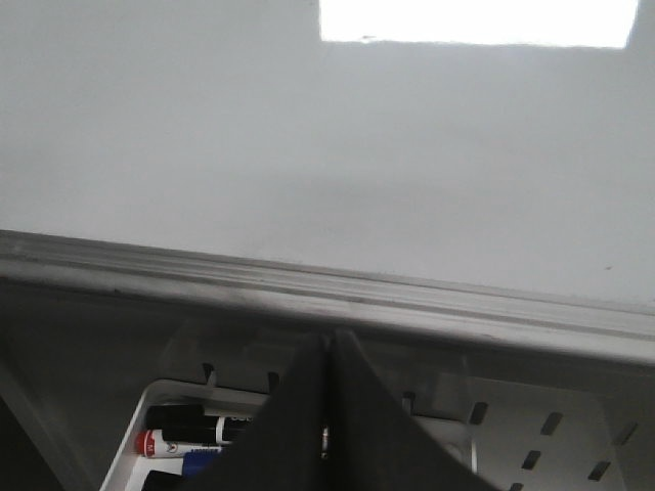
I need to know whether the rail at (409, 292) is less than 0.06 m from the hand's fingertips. No
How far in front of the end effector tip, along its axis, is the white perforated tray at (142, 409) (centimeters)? ~16.0 cm
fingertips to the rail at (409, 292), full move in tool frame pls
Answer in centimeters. 3.2 cm to the right, then 2.0 cm down, then 7.9 cm forward
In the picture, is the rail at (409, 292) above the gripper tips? Yes
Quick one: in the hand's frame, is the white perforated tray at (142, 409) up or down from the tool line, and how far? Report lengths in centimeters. 14.2 cm down
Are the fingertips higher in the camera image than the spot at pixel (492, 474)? Yes
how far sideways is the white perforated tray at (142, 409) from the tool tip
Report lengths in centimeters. 11.6 cm to the left
